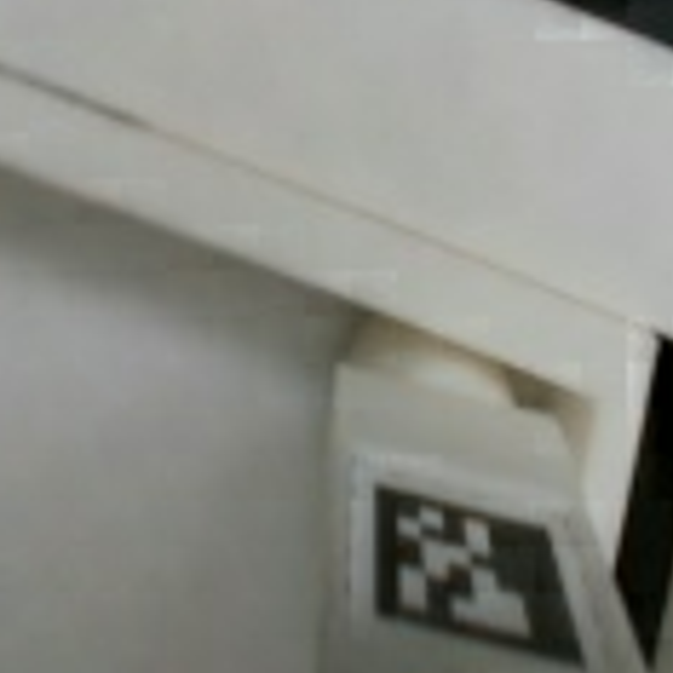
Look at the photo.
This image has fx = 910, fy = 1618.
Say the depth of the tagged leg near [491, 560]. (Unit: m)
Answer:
The camera is 0.094 meters from the tagged leg near [491, 560].
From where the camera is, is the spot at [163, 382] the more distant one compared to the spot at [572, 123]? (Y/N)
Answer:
Y.
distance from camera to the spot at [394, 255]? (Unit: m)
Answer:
About 0.123 meters from the camera.
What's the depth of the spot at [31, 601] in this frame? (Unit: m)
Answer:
Around 0.162 meters.
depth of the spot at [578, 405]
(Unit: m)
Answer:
The depth is 0.127 meters.
